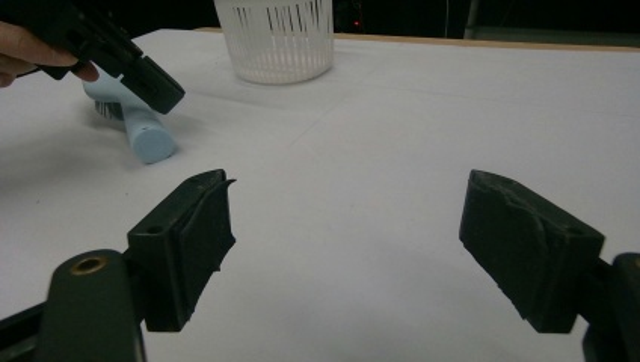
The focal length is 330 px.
how far away is point (127, 169) from the basket at (275, 38)
In inches, please.

Around 7.4 inches.

how far away is point (424, 113) from point (411, 254)
In inches, please.

Around 6.2 inches.

how far away is point (504, 269) from point (224, 275)
In inches, please.

Around 5.3 inches.

how far away is point (33, 77) from point (426, 294)
In inches, please.

Around 23.7 inches.

